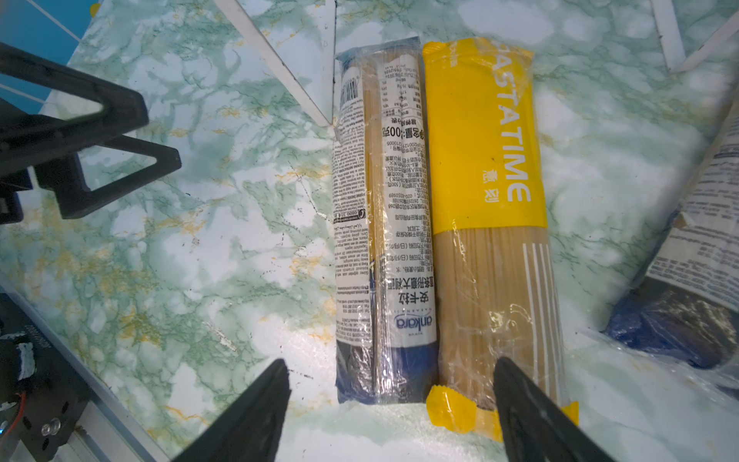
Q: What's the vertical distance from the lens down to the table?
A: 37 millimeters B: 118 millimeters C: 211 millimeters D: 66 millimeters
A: C: 211 millimeters
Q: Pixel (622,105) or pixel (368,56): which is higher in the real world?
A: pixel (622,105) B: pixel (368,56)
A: B: pixel (368,56)
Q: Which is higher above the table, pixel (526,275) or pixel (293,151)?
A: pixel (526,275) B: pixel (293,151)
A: A: pixel (526,275)
